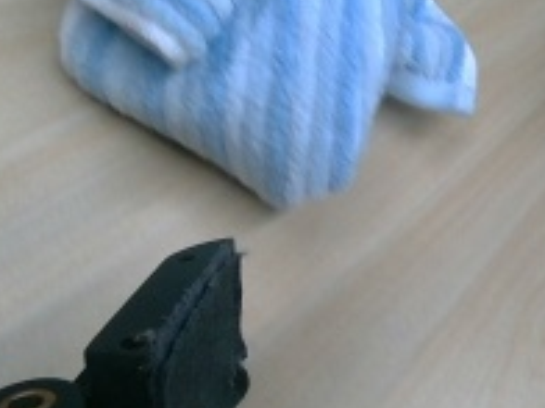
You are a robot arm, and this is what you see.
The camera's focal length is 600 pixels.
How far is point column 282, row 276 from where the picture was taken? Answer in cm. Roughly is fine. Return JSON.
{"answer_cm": 18}

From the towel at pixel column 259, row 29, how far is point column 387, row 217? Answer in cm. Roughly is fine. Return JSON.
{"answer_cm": 8}

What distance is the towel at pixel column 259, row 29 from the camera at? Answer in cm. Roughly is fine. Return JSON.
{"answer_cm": 17}

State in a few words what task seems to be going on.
Handling or folding a towel

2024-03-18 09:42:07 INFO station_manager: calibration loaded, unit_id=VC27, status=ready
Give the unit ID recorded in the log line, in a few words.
VC27

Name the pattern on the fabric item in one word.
Striped

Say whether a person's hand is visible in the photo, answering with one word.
No

